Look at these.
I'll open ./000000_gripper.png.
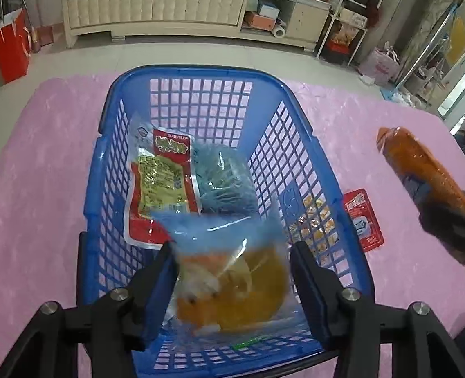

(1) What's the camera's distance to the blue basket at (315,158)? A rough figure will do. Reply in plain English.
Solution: Roughly 20 centimetres from the viewpoint.
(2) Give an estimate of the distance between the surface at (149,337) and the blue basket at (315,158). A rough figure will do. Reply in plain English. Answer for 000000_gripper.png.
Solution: Somewhere around 18 centimetres.
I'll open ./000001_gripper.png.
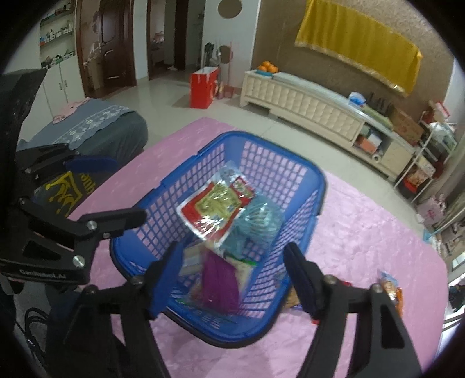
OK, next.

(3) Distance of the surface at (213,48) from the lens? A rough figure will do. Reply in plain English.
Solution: Its depth is about 143 centimetres.
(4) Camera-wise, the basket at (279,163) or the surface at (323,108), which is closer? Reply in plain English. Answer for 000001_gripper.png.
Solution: Going with the basket at (279,163).
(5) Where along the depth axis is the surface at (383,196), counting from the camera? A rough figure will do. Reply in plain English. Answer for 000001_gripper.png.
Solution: Maybe 106 centimetres.
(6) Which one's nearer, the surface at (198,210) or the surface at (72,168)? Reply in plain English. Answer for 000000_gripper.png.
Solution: The surface at (198,210) sits closer.
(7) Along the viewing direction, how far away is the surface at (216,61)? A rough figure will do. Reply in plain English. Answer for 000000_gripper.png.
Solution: Estimated at 126 centimetres.
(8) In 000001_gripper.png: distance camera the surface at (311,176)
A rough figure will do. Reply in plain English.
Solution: The depth is 26 centimetres.
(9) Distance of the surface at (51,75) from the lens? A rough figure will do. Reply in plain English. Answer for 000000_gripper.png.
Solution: 99 centimetres from the camera.
